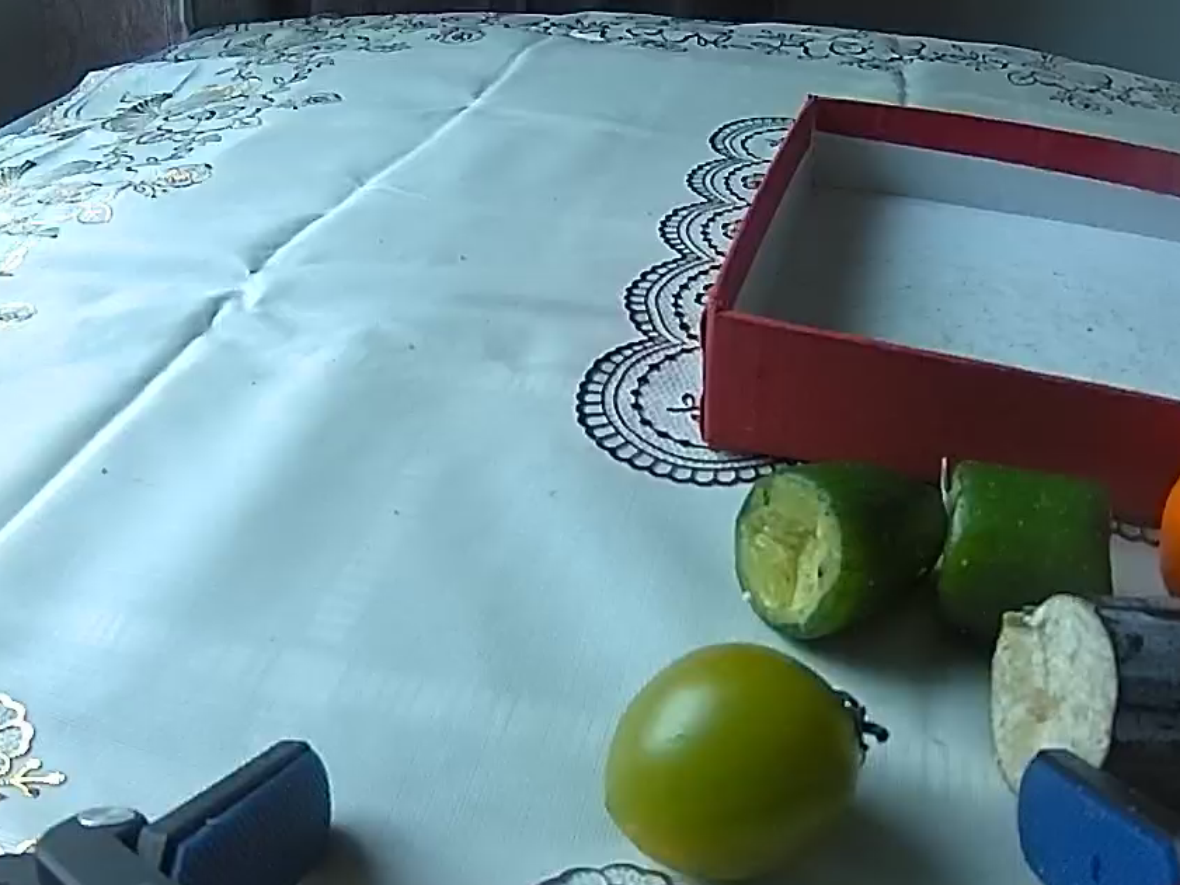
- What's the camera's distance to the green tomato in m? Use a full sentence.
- Measured from the camera, the green tomato is 0.135 m away.
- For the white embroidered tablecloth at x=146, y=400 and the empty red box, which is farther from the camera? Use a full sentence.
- Given the white embroidered tablecloth and the empty red box, the farther one from the lens is the white embroidered tablecloth.
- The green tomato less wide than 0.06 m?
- Yes.
